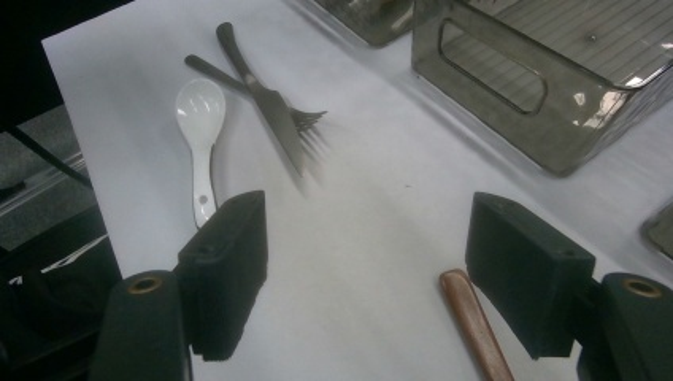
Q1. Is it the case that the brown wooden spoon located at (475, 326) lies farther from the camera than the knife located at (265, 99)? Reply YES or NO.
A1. NO

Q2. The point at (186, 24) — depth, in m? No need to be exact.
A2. 0.38

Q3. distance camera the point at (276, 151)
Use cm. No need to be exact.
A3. 27

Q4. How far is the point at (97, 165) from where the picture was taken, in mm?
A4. 285

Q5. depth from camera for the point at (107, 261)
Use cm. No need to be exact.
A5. 29

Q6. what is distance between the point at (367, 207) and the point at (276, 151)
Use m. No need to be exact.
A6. 0.09

